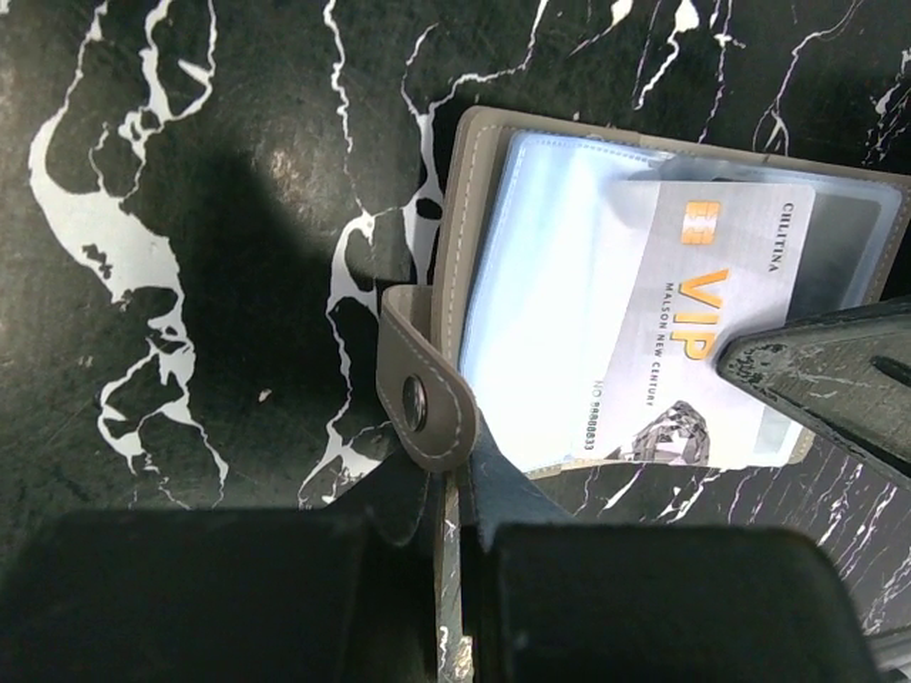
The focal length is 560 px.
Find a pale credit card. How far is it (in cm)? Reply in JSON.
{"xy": [716, 273], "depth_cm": 14.9}
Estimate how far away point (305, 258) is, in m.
0.119
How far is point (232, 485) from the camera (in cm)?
13.3
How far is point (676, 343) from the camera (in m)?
0.157
